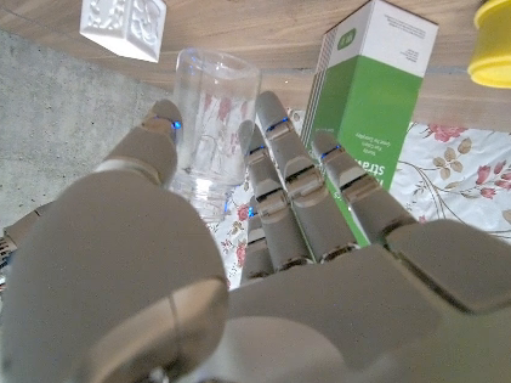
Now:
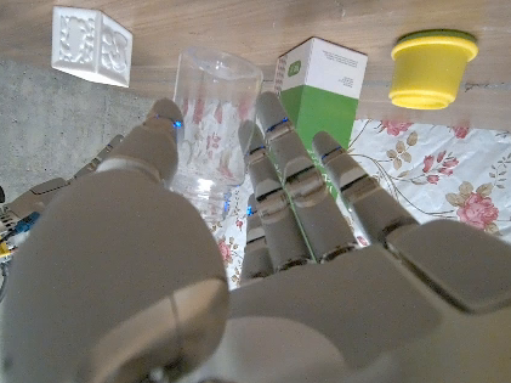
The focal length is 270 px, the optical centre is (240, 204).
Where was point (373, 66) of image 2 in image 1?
[443, 42]
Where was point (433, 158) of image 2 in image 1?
[490, 169]
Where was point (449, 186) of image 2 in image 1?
[508, 202]
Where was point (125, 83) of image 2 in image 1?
[155, 57]
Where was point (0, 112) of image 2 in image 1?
[36, 97]
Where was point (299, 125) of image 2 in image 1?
[347, 107]
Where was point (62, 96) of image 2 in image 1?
[95, 86]
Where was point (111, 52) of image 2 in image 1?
[141, 20]
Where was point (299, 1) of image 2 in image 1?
out of view
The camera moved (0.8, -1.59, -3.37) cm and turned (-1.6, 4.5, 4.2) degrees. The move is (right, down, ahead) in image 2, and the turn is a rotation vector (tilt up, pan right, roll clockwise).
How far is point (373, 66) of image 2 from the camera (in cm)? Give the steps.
Same point in image 1: (443, 42)
Lens distortion: small, but non-square pixels can throw off triangulation
Estimated depth: about 26.7 cm
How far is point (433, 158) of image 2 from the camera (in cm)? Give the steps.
Same point in image 1: (490, 169)
Lens distortion: small
Without the rotation = (490, 169) rotated by (1.6, -4.5, -4.2) degrees = (451, 147)
Disparity in x = 451 - 433 = 18 px
Pixels from centre = 451 - 240 = 211 px
Depth = (focal length * move right - pixels from centre * move ahead) / disparity = (270 * 0.8 - 211 * (-3.37)) / 18 = (216 - (-711.07)) / 18 = 927.07 / 18 = 51.5 cm
